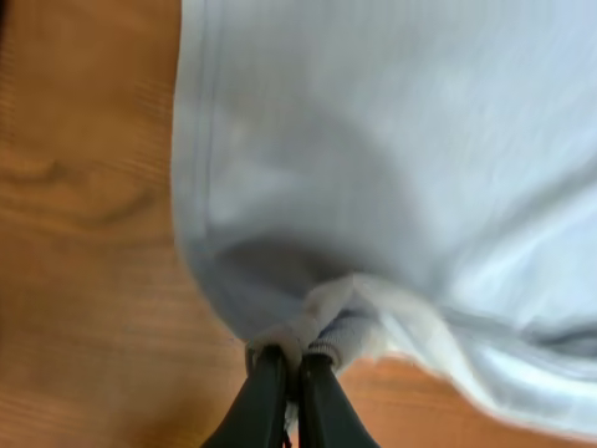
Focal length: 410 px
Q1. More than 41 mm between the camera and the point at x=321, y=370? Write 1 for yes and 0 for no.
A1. 1

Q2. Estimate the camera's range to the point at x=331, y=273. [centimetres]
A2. 18.5

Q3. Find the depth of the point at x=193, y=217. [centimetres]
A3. 17.6

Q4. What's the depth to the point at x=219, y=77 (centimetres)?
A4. 15.8

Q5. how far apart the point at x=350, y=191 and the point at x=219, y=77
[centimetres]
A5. 7.0

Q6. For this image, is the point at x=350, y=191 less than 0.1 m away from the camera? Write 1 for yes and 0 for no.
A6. 0

